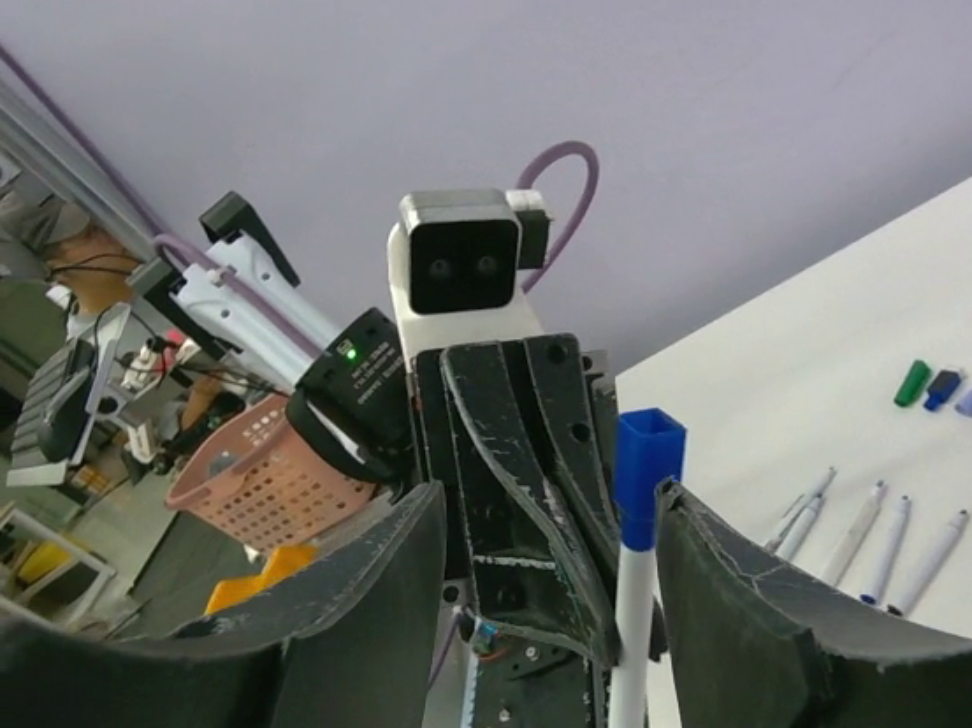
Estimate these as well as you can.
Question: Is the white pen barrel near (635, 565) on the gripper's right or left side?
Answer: right

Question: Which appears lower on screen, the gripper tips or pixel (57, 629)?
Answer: pixel (57, 629)

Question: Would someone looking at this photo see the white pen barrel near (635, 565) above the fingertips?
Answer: no

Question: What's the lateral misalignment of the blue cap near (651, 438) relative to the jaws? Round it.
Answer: 2 centimetres right

